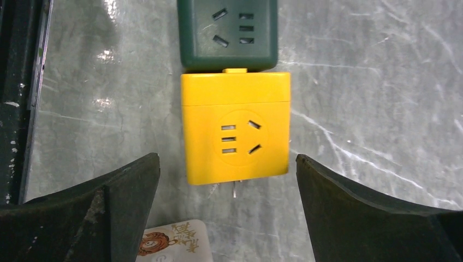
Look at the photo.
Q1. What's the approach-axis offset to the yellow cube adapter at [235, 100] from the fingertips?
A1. 10 millimeters

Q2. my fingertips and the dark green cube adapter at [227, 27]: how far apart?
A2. 77 millimeters

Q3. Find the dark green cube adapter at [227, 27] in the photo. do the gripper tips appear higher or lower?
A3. lower

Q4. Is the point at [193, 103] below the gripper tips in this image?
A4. no

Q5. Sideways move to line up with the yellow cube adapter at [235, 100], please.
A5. 6 millimeters to the right

